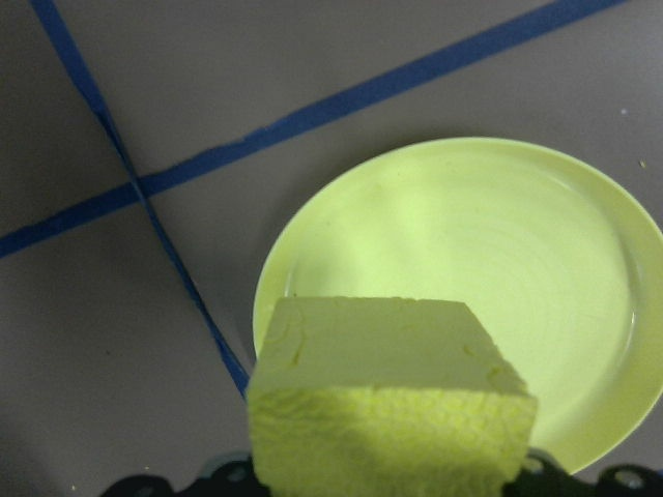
In the actual world, the surface at <124, 411> is how far from the surface at <546, 404>, in m? Roughly is fine. Answer: 0.25 metres
Camera distance of the yellow foam block at pixel <390, 398>, in m? Roughly is fine. Answer: 0.10 metres
